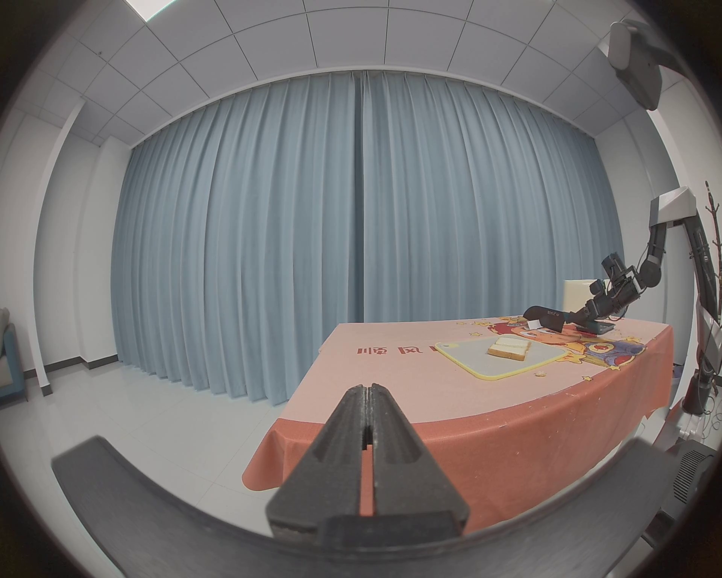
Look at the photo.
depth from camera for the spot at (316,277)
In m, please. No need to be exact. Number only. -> 1.2
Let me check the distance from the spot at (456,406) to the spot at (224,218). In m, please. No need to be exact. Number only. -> 1.6
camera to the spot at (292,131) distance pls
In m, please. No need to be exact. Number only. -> 1.2
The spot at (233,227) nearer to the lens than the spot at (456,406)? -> no
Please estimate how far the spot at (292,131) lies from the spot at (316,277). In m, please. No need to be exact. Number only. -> 1.2
